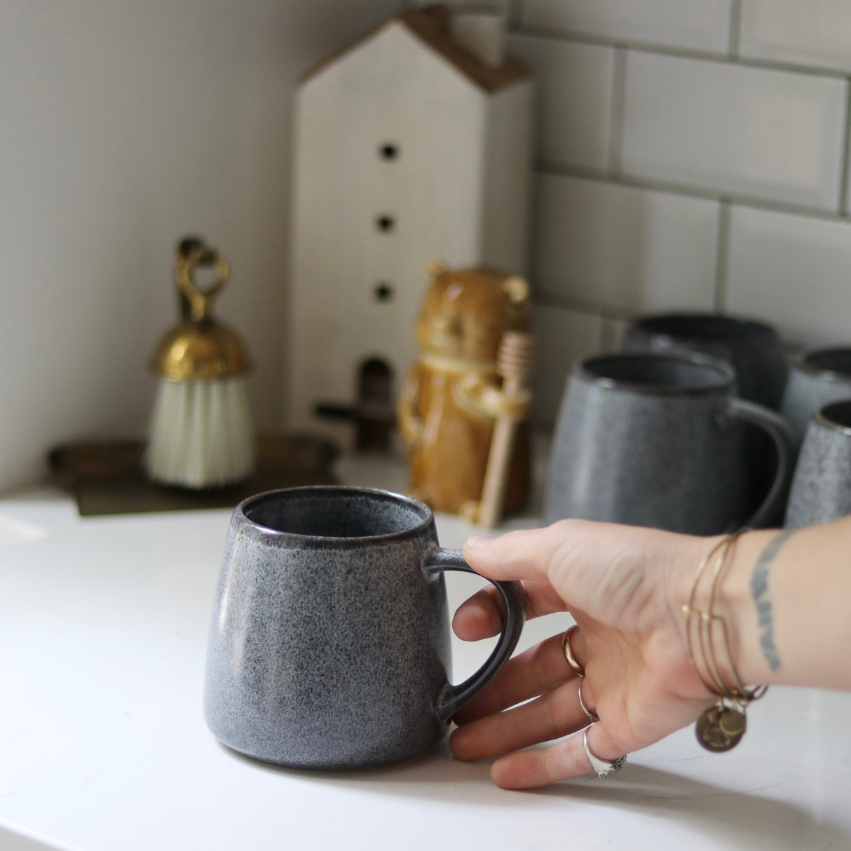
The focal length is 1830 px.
Compute the depth of the brass handled brush @ (201, 386) in camera coordinates. (Unit: meters) 1.00
Work out how far the gray ceramic mug @ (337, 631) is from the brass handled brush @ (201, 386). (Unit: meters) 0.33
Please report the distance between the lens and the gold bangle bracelet @ (706, 659). (Unit: meters) 0.69
Is the camera more than 1.3 metres away from the gray ceramic mug @ (337, 631)? no
Which one is more in the foreground, the bear shaped honey jar @ (466, 390) or point (230, 583)? point (230, 583)
